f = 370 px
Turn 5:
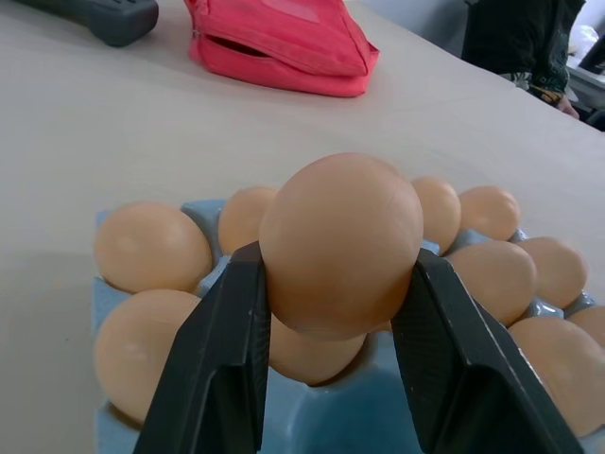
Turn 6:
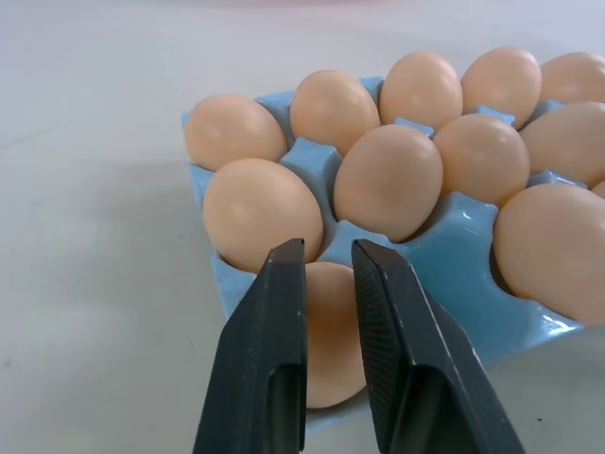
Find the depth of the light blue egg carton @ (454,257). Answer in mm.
That's 132 mm.
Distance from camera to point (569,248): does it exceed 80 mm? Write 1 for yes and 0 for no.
1
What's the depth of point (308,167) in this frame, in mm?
Roughly 146 mm.
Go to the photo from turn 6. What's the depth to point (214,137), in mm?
About 144 mm from the camera.
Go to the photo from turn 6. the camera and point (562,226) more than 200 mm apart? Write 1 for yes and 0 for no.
0
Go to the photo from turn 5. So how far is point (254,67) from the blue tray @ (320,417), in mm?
Just about 321 mm.
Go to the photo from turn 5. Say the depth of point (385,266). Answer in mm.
Around 78 mm.
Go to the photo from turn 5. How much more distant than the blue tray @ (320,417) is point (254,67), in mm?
Just about 234 mm.
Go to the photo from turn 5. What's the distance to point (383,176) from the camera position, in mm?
Looks like 84 mm.
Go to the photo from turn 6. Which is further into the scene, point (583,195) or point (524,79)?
Point (524,79) is further away.
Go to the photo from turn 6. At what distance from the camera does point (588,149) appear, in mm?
Roughly 146 mm.
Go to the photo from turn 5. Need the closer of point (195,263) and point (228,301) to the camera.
Point (228,301) is in front.
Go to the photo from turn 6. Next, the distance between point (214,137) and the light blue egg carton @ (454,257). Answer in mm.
99 mm
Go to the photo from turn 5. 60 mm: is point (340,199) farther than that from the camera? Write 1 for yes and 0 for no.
1
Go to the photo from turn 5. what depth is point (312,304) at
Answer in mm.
About 81 mm from the camera.
